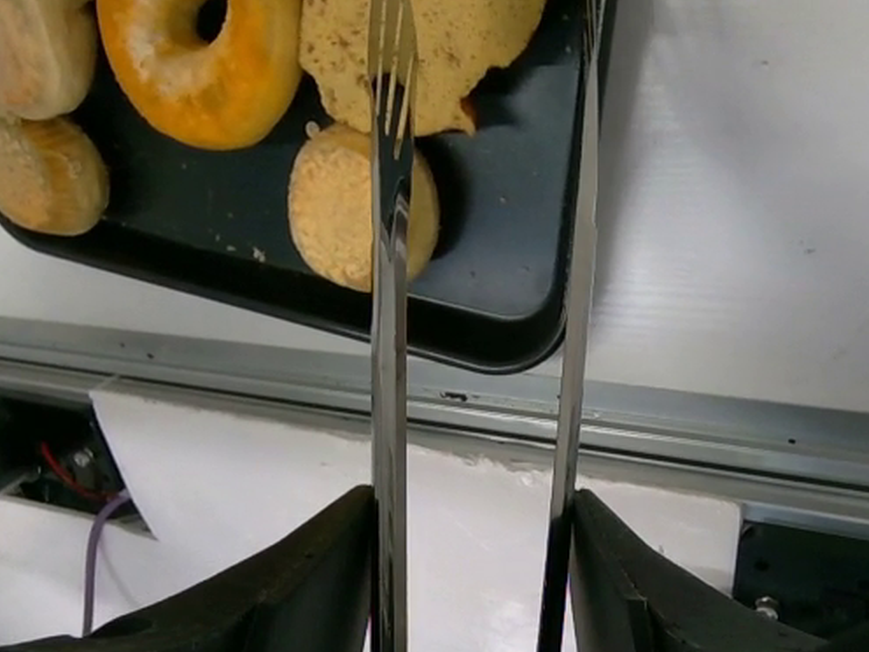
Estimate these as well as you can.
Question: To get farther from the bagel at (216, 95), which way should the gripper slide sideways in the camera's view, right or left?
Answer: right

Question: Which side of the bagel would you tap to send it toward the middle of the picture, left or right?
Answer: left

